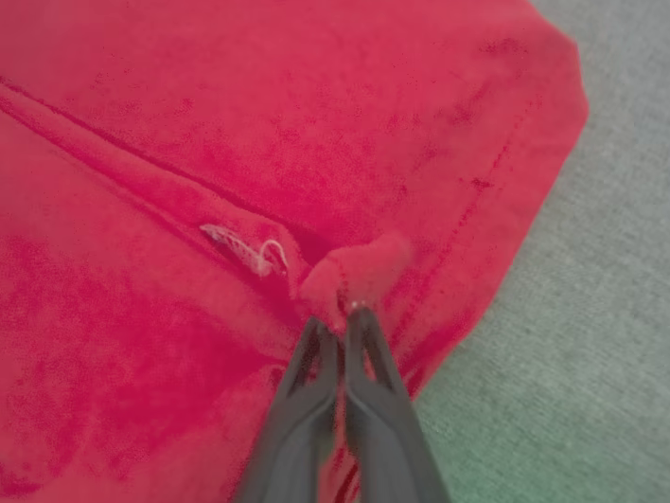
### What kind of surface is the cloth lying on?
It is lying on a plain, grey-green surface that looks like fabric.

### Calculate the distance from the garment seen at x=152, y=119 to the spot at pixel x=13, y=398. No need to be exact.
The actual distance between the garment seen at x=152, y=119 and the spot at pixel x=13, y=398 is close to 90 mm.

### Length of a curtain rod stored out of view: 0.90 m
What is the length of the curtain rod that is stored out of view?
0.90 m

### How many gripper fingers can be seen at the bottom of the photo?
Two

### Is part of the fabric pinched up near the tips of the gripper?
Yes, it is

